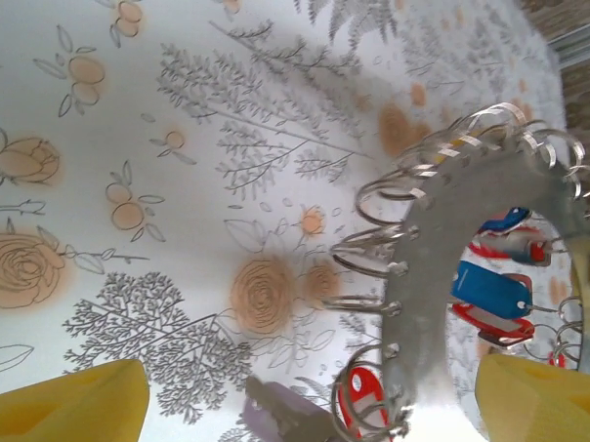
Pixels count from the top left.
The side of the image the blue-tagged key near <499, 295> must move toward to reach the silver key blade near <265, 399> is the left.
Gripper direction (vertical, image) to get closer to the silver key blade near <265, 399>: down.
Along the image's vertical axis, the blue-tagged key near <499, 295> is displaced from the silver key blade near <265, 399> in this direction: up.
